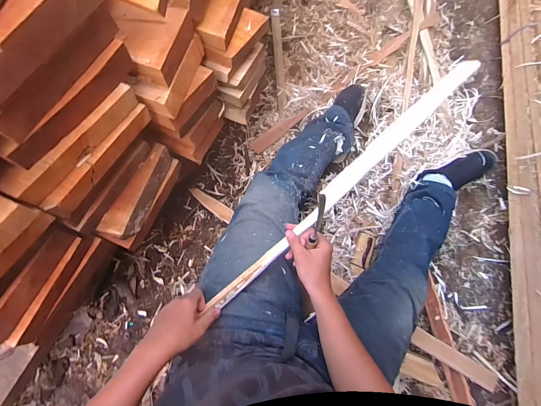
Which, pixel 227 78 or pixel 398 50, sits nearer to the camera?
pixel 227 78

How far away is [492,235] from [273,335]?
2.513 feet

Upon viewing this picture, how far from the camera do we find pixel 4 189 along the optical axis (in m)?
0.360

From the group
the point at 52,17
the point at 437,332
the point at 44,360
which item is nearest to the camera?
the point at 52,17

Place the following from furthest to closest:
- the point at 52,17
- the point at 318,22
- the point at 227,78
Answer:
the point at 318,22, the point at 227,78, the point at 52,17

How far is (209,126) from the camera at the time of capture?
645mm

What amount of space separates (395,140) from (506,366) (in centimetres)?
69.7

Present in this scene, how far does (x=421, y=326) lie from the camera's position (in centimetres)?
87.4

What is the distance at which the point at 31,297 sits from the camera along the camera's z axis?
466 mm

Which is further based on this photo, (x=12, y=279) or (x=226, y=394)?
(x=12, y=279)

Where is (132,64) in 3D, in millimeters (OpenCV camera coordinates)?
(-201, -202, 425)

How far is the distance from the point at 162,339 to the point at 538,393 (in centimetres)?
81.9

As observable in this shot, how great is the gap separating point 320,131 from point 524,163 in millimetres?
594

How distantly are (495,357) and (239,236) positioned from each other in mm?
768

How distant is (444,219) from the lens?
0.868m

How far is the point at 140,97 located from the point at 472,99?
1.131m

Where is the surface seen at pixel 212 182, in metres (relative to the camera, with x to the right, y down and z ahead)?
(-0.171, -0.062, 0.875)

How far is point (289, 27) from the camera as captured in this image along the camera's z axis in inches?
41.01

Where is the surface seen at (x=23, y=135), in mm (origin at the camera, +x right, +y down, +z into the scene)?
(-286, -78, 338)

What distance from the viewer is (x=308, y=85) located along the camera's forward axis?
99.4 centimetres

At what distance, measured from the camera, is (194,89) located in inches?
20.28

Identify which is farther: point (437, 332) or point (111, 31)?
point (437, 332)

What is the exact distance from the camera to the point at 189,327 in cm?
47.8
